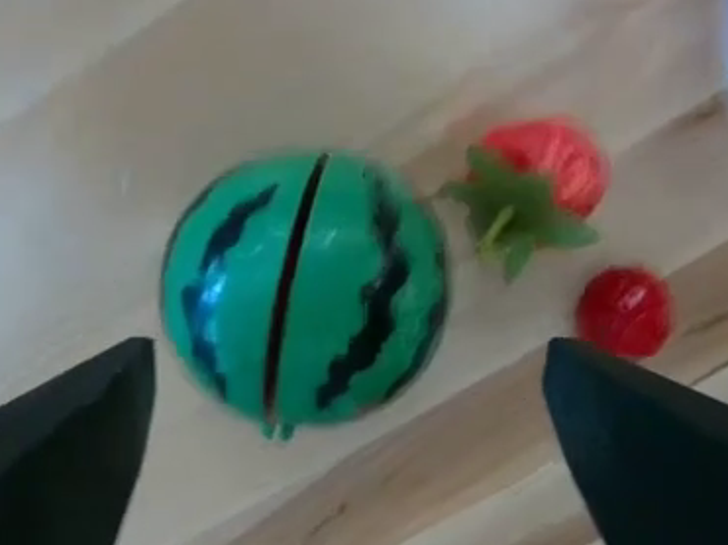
> gripper cam: up or down to line up with the striped watermelon ball at (305, 263)?
Up
> How far are the fingers' ends from the red strawberry at (626, 302) in cm? Spell it out.
Ten centimetres
> How far left or right should I steer the arm to line up with the striped watermelon ball at (305, 263) in cm? Spell it out.
Left one centimetre
